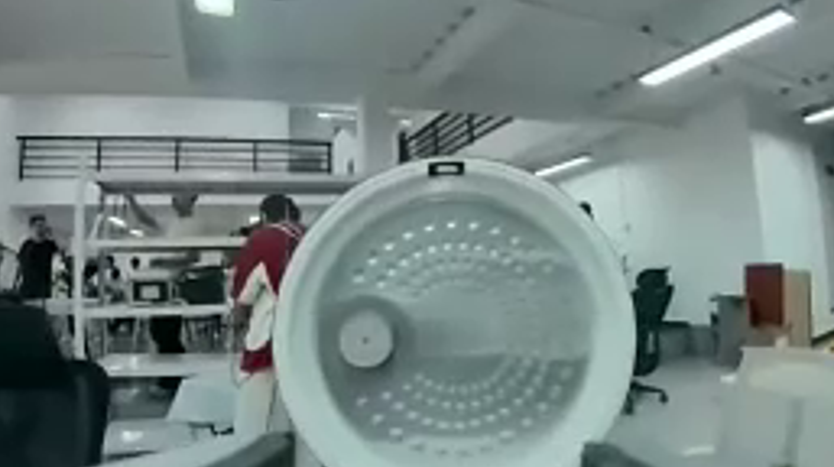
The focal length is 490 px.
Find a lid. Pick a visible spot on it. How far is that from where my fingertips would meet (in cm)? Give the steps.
Where the fingertips would meet: at (404, 439), depth ≈ 10.7 cm
Lid: at (455, 316), depth ≈ 35.7 cm
Forward = object depth − fingertip depth = 35.7 − 10.7 = 25.0 cm
Right of the fingertips ≈ 2.3 cm
Down from the fingertips ≈ 2.6 cm
Straight-line distance = √(forward² + right² + down²) = √(25.0² + 2.3² + 2.6²) = 25.2 cm
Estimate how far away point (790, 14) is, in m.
2.39
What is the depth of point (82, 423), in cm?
89.6
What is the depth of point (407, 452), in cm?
33.5
